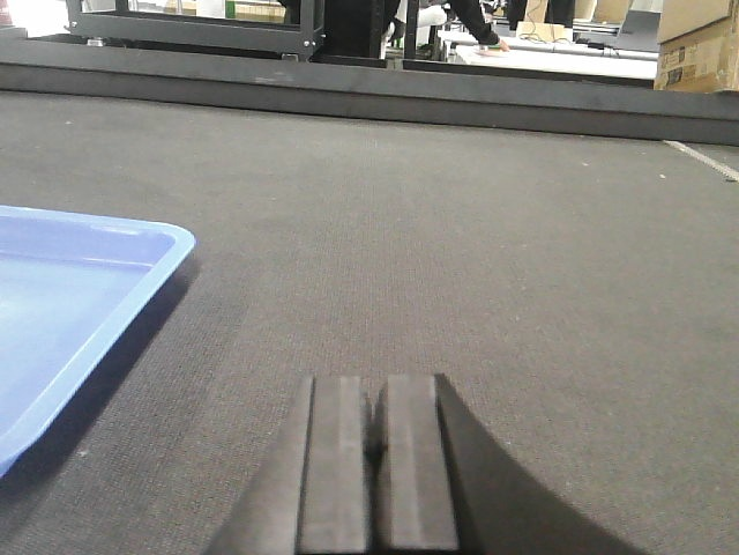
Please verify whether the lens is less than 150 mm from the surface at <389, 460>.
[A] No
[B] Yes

B

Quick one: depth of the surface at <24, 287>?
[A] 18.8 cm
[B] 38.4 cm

B

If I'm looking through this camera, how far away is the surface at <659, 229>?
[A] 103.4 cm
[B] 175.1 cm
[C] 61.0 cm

C

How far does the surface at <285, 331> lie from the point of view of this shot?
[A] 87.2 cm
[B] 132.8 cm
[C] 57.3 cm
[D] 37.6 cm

D

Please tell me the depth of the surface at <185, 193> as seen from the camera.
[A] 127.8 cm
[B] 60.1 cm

B

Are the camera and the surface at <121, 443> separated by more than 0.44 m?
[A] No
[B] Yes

A

